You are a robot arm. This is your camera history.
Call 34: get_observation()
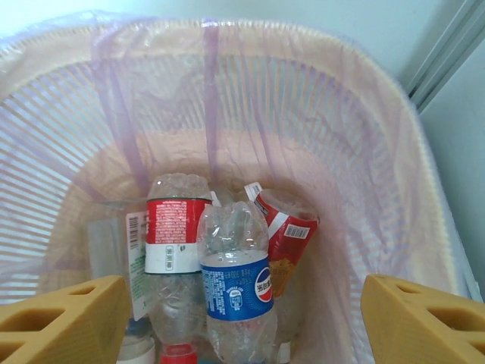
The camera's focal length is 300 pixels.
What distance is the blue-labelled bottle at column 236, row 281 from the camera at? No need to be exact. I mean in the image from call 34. 22 centimeters
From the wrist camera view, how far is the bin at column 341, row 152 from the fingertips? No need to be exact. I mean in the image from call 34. 14 centimeters
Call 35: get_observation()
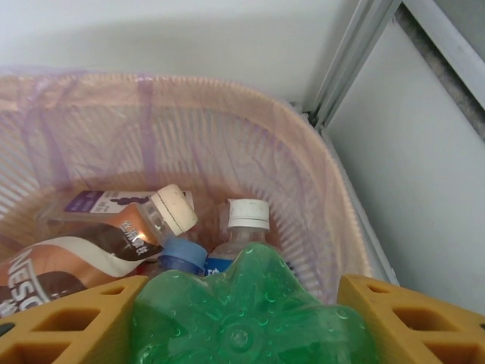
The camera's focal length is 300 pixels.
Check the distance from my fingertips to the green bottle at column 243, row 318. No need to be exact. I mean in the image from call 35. 3 centimeters
